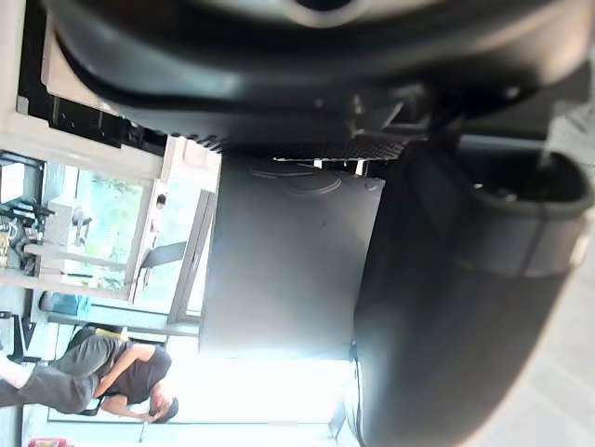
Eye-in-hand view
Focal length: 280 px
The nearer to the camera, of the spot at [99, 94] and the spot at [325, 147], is the spot at [99, 94].
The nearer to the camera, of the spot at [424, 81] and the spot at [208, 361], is the spot at [424, 81].
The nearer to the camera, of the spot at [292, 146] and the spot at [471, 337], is the spot at [471, 337].
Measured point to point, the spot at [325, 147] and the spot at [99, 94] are 49 mm apart.
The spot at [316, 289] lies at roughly 77 mm from the camera.
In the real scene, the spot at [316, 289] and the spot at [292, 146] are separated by 38 mm, point to point.
